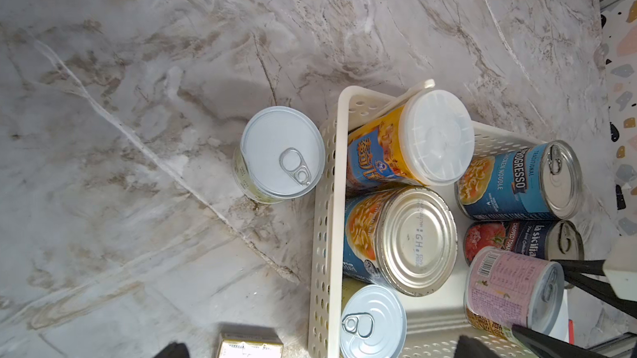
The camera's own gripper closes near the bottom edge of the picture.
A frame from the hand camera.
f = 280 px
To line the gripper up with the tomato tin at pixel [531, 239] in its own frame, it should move 241 mm to the right and 96 mm down.
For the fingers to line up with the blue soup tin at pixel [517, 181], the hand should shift 224 mm to the right.
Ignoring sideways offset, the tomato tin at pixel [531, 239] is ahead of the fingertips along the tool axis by 203 mm.
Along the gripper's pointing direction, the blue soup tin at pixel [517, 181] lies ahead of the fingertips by 230 mm.
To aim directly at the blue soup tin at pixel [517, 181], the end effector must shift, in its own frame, down.
